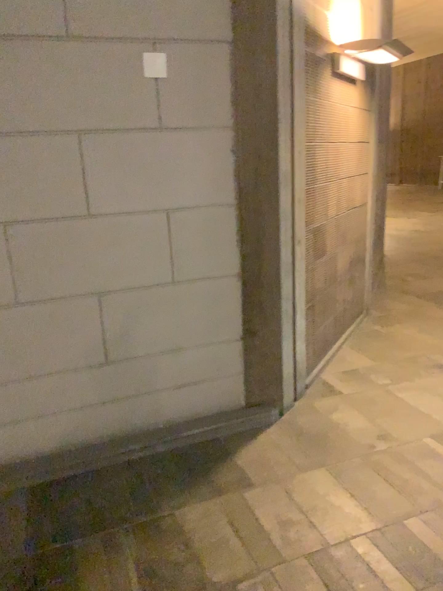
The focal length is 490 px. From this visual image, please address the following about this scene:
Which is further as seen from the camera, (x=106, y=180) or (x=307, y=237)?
(x=307, y=237)

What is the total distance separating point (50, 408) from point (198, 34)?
2.06 metres

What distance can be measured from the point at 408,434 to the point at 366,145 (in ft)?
8.49

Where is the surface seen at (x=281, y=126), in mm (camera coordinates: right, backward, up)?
(321, -2580, 852)

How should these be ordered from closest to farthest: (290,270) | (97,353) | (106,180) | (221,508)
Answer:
(221,508) → (106,180) → (97,353) → (290,270)

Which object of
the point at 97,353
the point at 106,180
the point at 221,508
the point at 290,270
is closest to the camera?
the point at 221,508

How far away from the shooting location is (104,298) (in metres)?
2.57

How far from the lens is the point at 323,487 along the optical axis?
2281 mm

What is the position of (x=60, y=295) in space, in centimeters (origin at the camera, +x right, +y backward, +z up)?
(-81, -249, -3)

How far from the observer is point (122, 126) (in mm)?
2408

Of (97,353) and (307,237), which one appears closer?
(97,353)

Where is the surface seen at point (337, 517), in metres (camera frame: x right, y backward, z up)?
(0.50, -2.09, -0.97)

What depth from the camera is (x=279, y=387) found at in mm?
2930

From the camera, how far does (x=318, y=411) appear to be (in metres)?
2.96

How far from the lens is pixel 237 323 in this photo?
2.89 meters

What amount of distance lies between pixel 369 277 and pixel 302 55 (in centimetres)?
256

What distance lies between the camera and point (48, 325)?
2.50m

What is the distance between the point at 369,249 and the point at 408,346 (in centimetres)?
111

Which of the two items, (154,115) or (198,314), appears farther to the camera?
(198,314)

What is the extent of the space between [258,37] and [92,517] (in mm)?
2399

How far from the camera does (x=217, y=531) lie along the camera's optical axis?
2.05m

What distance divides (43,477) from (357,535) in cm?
150

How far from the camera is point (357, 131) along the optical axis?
3.96 metres
